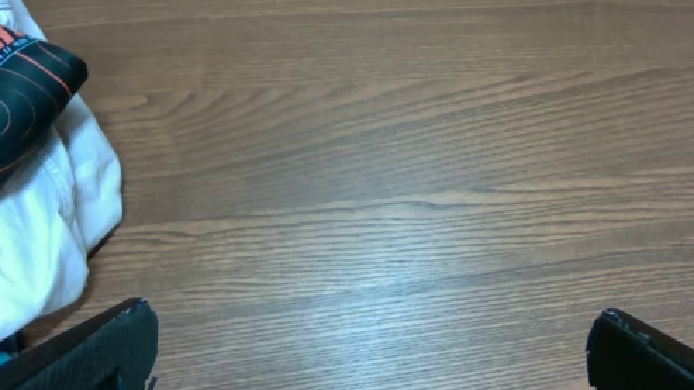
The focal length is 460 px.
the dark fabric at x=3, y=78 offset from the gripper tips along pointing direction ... 19.9 centimetres.
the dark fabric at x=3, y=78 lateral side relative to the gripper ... Left.
